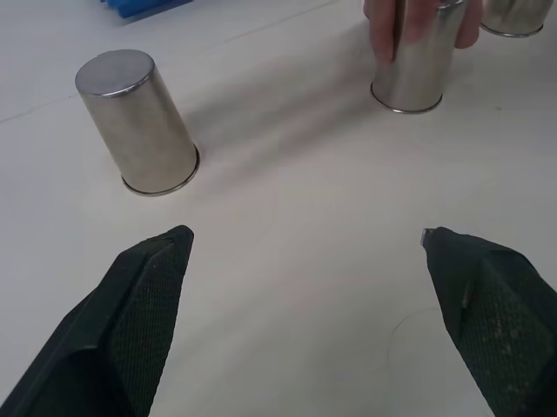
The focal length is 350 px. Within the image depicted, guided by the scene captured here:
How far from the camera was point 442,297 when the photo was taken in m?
0.090

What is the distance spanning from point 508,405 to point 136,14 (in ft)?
1.613

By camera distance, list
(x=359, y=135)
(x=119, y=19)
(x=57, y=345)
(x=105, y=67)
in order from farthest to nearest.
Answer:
(x=119, y=19), (x=359, y=135), (x=105, y=67), (x=57, y=345)

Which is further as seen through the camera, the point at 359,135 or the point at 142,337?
the point at 359,135

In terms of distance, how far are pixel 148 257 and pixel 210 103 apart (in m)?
0.254

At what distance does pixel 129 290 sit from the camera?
65mm

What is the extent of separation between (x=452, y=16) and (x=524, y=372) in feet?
0.787

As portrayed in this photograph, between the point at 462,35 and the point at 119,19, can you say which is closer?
the point at 462,35

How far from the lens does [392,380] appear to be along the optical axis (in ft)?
0.427

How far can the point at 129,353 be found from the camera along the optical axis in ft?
0.202

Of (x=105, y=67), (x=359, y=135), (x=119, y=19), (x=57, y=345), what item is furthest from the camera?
(x=119, y=19)

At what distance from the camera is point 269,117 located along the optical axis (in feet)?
0.942

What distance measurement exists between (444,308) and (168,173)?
202mm

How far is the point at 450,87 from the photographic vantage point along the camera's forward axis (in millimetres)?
290

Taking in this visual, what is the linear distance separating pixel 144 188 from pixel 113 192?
0.028m

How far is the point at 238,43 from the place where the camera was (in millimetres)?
357

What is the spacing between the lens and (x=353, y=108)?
0.939ft

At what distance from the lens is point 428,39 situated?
235mm

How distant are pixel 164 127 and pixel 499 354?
0.212 metres

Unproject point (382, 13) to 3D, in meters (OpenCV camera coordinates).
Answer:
(0.072, -0.137, 0.236)

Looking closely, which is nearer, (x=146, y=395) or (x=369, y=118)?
(x=146, y=395)

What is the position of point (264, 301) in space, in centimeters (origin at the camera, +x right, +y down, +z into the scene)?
(-0.8, 4.8, 18.0)

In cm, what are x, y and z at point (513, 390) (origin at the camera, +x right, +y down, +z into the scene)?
(4.4, 3.4, 6.3)
